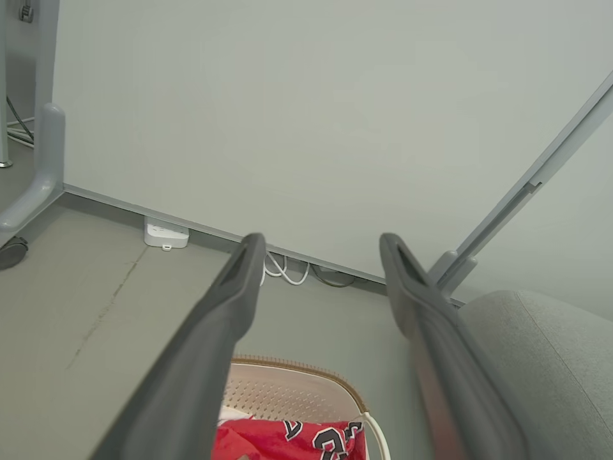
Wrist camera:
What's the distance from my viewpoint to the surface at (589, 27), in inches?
Close to 20.1in.

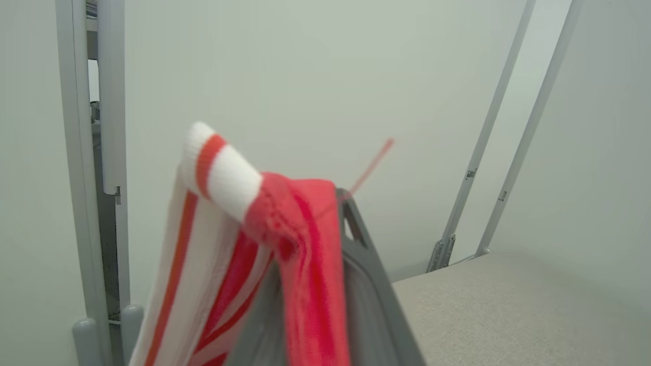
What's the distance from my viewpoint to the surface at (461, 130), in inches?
Close to 42.4in.

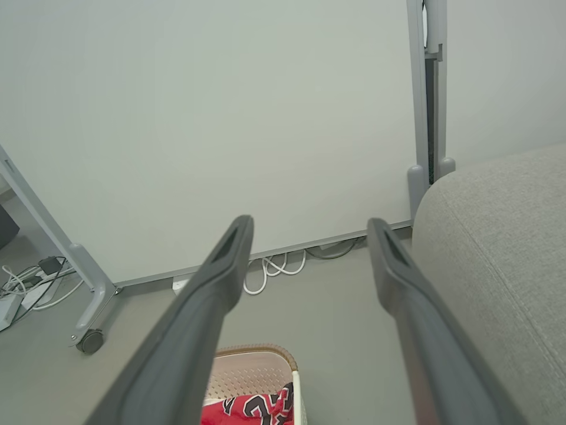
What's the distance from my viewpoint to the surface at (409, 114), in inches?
Close to 24.6in.

